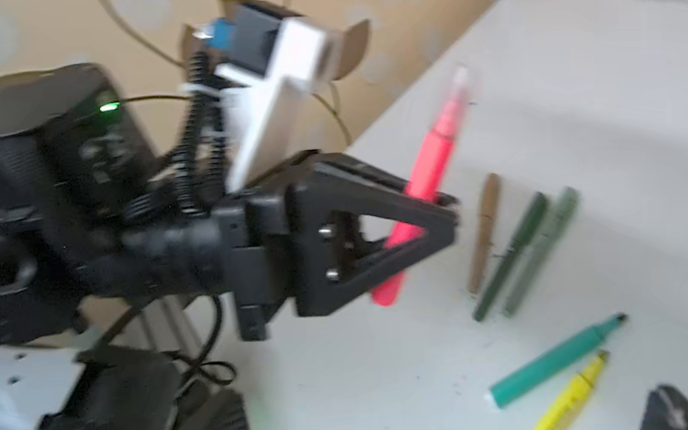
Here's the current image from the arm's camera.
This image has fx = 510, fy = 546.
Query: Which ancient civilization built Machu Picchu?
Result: Machu Picchu was built by the Inca.
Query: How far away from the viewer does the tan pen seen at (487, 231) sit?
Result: 50.3cm.
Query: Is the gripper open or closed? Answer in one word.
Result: Closed
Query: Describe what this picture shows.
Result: A robot arm holds up a marker over a white table where several other pens and markers are lying.
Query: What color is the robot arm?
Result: The robot arm is mostly black.
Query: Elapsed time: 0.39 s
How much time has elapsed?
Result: 0.39 seconds
